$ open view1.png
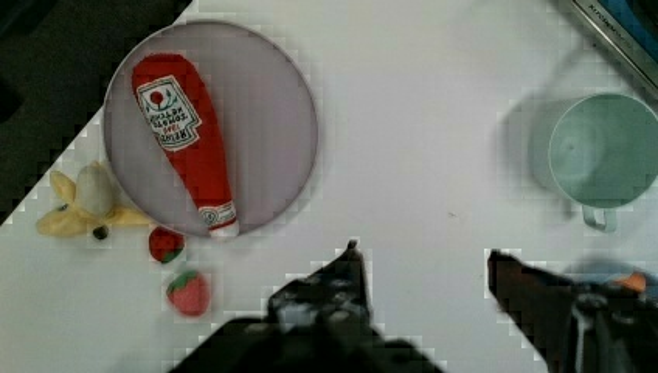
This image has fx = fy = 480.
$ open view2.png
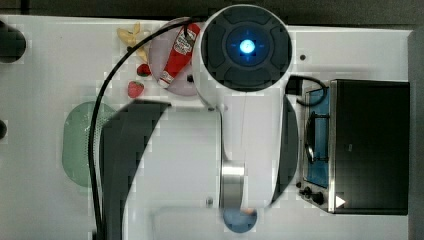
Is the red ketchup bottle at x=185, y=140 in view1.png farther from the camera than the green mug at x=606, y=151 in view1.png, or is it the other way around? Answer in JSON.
{"answer": "green mug"}
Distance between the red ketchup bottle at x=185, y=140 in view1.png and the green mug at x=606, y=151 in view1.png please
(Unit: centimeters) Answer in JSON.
{"answer_cm": 47.1}
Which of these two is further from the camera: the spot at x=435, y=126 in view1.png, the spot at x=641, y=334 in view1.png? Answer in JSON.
{"answer": "spot at x=435, y=126 in view1.png"}
